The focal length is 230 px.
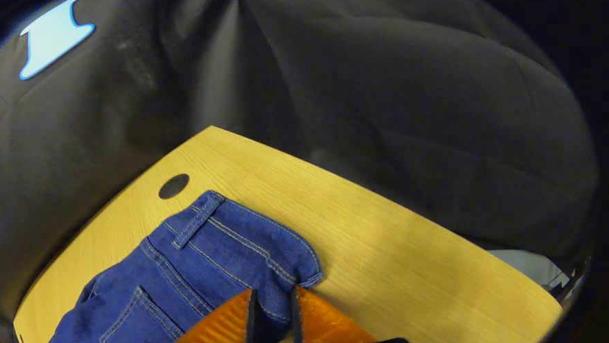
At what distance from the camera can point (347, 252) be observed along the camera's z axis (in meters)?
0.166

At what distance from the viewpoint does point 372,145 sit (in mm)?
610

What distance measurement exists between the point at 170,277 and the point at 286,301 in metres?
0.117

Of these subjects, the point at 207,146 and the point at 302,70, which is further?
the point at 302,70

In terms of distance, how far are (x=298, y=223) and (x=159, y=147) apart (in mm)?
369

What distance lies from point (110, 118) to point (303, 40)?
0.477 metres

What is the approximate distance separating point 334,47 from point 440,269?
1.792 feet

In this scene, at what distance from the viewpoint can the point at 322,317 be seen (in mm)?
90

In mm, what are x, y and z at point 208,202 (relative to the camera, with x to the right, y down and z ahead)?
(-102, 36, 215)

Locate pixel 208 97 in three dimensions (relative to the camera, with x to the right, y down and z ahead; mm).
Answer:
(-214, -205, 453)

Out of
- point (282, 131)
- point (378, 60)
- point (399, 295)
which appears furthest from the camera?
point (282, 131)

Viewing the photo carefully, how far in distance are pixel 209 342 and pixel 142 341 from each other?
0.129m

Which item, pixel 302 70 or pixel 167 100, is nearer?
pixel 167 100

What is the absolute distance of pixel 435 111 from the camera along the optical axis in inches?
18.23

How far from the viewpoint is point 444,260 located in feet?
0.460

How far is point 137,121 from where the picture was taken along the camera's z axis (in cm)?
32.5

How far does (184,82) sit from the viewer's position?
1.278ft

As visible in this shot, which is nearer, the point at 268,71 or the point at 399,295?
the point at 399,295

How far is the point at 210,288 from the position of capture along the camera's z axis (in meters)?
0.141

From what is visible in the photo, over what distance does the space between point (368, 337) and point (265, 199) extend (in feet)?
0.625

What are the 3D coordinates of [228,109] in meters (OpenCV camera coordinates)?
(-0.183, -0.182, 0.505)

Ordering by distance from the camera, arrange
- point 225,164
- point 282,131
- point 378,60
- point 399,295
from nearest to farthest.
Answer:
point 399,295 → point 225,164 → point 378,60 → point 282,131

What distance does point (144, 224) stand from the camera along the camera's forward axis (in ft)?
0.783
